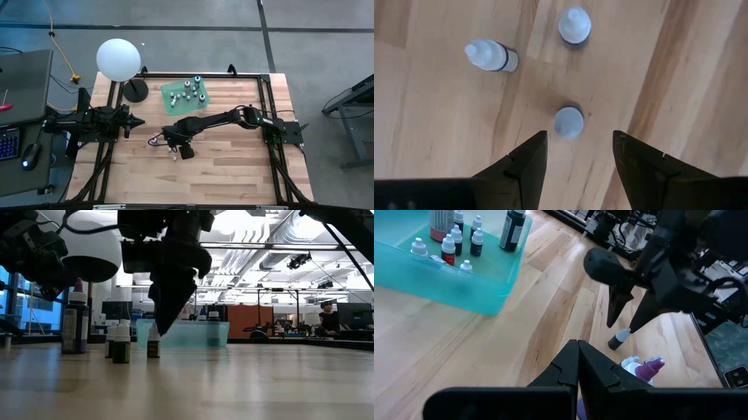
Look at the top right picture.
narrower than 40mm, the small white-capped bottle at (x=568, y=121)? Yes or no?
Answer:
yes
